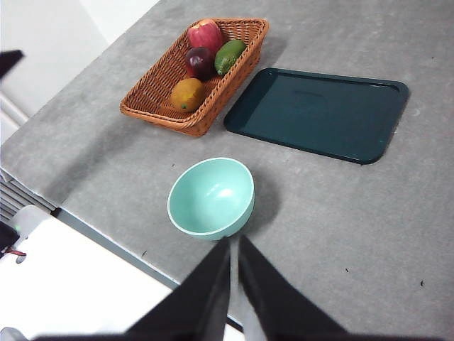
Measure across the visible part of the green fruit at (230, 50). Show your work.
Physical size: about 7.3 cm
Opposite edges: (216, 70), (239, 39)
Size in pixels = sqrt((239 - 216)^2 + (70 - 39)^2) = 39 px
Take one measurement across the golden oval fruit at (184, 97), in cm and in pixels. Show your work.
Physical size: about 6.7 cm
Opposite edges: (176, 110), (198, 79)
Size in pixels = sqrt((198 - 176)^2 + (110 - 79)^2) = 38 px
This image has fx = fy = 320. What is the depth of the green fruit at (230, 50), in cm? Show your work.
Depth = focal length * physical size / size in pixels = 320 * 7.3 / 39 = 59.9 cm
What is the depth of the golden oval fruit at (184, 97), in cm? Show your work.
Depth = focal length * physical size / size in pixels = 320 * 6.7 / 38 = 56.4 cm
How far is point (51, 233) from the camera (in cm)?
53.1
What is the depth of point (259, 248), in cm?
41.1
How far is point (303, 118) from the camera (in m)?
0.52
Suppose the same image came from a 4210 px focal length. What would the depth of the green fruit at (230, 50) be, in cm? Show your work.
Depth = focal length * physical size / size in pixels = 4210 * 7.3 / 39 = 788.0 cm
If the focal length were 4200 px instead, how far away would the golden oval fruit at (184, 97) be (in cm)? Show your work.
Depth = focal length * physical size / size in pixels = 4200 * 6.7 / 38 = 740.5 cm
